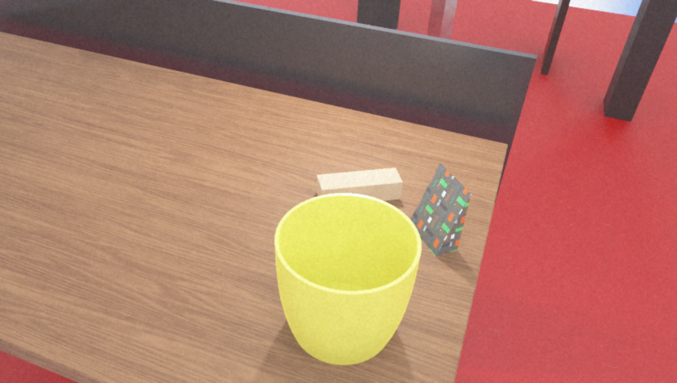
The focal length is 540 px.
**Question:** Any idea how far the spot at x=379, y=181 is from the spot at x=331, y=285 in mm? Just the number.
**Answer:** 239

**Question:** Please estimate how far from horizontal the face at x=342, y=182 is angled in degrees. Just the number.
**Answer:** 0

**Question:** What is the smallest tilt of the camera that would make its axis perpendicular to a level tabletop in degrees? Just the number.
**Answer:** 52

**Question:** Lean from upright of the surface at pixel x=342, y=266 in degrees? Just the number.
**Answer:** 12

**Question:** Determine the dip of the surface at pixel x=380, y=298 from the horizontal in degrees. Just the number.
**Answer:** 90

